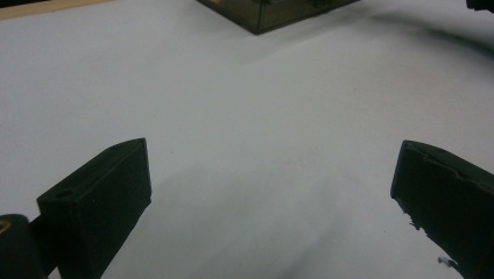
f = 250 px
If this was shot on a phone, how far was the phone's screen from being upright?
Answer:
48 degrees
